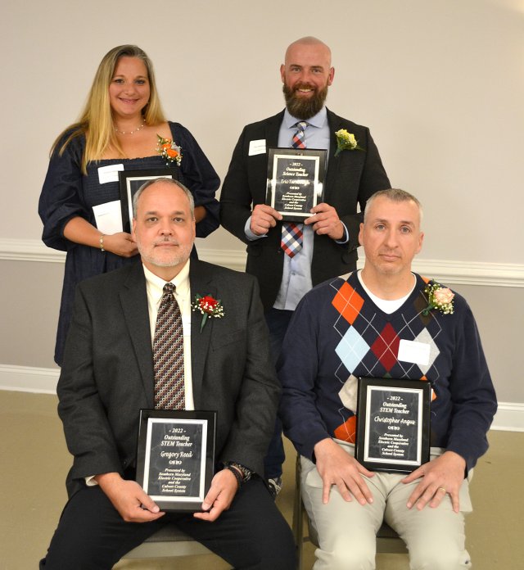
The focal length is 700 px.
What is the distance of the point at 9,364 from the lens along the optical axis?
551 cm

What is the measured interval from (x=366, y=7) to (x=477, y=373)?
115 inches

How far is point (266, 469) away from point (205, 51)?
2.88m

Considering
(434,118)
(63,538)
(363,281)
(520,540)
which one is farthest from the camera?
(434,118)

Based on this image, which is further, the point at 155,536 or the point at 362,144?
the point at 362,144

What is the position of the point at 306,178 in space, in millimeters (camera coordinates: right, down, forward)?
(211, -506, 3289)

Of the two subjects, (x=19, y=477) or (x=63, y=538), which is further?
(x=19, y=477)

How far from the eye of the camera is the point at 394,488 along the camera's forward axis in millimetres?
2611

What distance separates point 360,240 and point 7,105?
3414 millimetres

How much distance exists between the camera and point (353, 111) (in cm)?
476

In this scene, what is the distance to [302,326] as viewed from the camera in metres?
2.80

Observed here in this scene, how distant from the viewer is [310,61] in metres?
3.48

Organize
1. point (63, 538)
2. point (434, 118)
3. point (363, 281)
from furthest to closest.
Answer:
point (434, 118) → point (363, 281) → point (63, 538)

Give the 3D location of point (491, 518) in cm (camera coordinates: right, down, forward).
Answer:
(124, 127, 377)

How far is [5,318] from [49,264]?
59cm

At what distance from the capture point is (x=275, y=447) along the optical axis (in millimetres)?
3711

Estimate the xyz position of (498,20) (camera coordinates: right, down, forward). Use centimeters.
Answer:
(155, -174, 457)

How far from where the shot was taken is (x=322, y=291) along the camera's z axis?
2.83m

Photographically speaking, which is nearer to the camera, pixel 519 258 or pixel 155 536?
pixel 155 536

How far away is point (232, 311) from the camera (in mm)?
2738

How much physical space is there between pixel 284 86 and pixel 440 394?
5.91 feet

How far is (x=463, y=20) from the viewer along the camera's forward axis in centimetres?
459

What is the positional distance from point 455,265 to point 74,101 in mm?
2990
